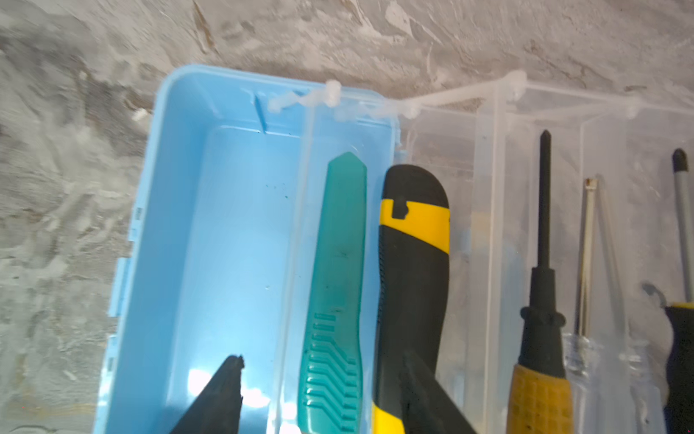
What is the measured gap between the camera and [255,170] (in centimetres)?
23.7

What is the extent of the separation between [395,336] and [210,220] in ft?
0.55

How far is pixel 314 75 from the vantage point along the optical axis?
25.7 cm

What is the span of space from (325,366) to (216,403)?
0.280ft

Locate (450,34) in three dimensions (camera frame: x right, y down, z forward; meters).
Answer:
(0.098, -0.166, 0.282)

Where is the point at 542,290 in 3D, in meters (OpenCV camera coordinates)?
(0.086, 0.031, 0.139)

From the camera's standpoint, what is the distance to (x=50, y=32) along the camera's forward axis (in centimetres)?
22.4

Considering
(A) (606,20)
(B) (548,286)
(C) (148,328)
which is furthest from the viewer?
(A) (606,20)

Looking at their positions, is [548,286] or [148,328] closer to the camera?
[548,286]

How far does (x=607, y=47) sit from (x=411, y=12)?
196 mm

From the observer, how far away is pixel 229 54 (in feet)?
0.81

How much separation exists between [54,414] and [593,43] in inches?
22.33

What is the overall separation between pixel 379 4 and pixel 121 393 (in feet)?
1.16

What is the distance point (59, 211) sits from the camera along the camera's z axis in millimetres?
213

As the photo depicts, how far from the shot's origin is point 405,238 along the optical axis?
15.9 centimetres

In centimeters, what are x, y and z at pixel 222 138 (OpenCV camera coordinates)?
(-10.9, -6.4, 23.4)

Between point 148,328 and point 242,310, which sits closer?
point 148,328

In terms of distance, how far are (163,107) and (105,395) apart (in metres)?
0.16

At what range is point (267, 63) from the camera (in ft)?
0.82

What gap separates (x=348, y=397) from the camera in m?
0.15

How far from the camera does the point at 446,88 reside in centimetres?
27.6

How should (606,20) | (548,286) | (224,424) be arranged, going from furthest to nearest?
(606,20)
(548,286)
(224,424)

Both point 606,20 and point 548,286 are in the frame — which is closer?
point 548,286
